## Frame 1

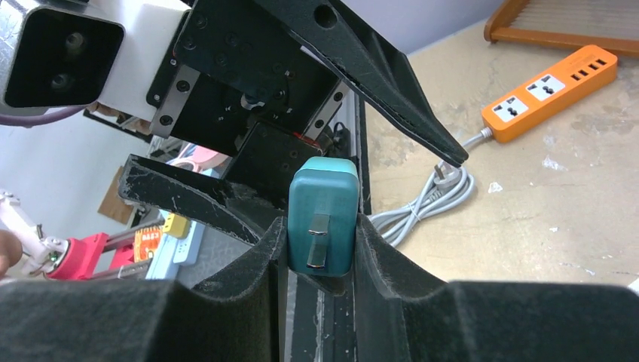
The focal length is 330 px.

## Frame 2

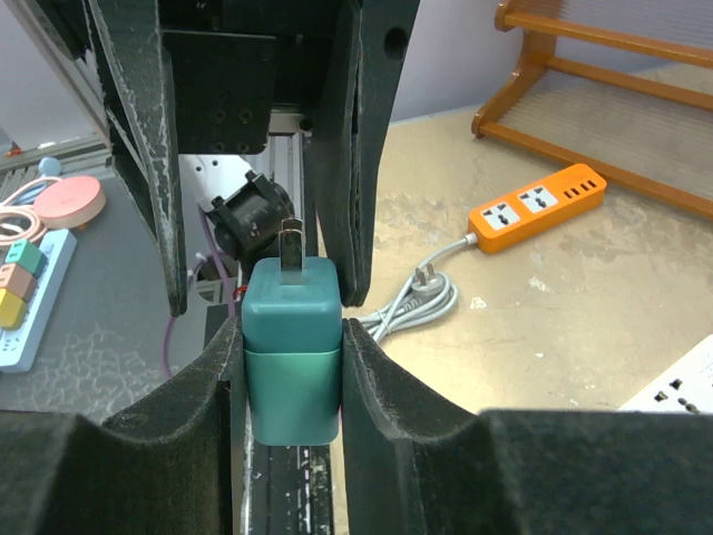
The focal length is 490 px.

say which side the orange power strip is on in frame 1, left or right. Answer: right
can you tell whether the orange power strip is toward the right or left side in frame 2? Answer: right
